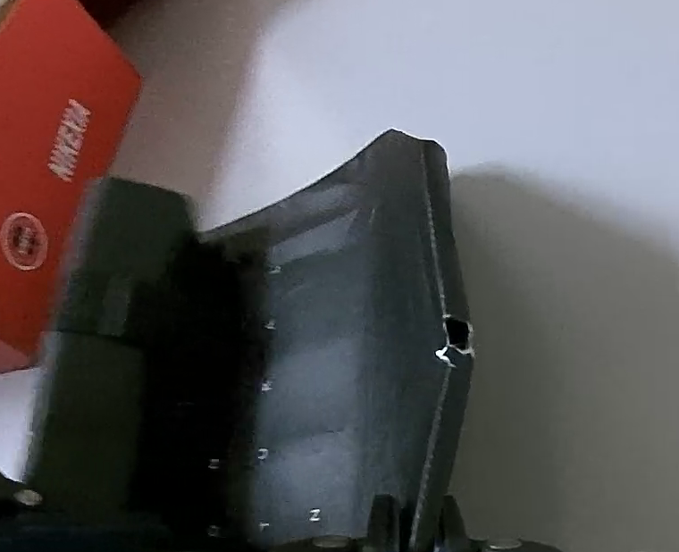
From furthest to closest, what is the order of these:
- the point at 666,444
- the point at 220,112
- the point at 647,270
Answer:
the point at 220,112 > the point at 647,270 > the point at 666,444

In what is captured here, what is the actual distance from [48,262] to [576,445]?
26.8 cm

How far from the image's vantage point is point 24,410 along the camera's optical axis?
0.297 meters

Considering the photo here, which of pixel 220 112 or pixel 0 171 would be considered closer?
pixel 0 171

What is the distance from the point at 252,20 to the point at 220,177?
131mm

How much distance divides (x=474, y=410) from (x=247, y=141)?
18.3 centimetres

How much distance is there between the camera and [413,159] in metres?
0.167

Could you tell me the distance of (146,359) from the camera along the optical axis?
0.606ft

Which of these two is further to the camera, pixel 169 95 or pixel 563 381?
pixel 169 95

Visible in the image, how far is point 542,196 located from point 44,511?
0.631 feet

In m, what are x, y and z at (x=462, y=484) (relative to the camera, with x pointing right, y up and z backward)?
(0.037, -0.063, -0.189)

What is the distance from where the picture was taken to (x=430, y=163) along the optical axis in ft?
0.535

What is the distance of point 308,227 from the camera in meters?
0.210

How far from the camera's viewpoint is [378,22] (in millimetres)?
322

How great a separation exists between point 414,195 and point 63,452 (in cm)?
11.4

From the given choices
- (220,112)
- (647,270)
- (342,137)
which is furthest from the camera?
(220,112)

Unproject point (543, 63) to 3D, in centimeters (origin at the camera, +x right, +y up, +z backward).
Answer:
(8.4, 9.2, -25.9)

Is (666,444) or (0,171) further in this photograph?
(0,171)

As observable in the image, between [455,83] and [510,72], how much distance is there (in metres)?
0.025

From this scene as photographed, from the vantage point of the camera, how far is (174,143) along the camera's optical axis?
0.348m

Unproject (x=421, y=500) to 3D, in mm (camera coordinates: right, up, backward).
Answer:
(14, -39, -109)

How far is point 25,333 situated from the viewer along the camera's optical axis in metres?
0.297

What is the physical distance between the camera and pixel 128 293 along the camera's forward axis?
188mm
